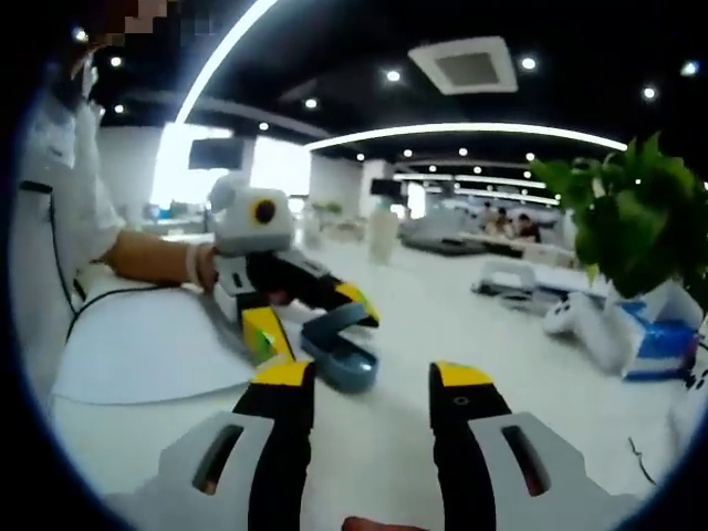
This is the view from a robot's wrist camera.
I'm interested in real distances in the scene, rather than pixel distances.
point column 456, row 167 distance from point column 526, row 99:
3.2 meters.
measured distance point column 190, row 280 to point column 222, row 102:
4.6 meters.
nearest pick (point column 320, row 351, point column 222, row 102):
Point column 320, row 351.
point column 221, row 100 depth value:
2.9 meters.
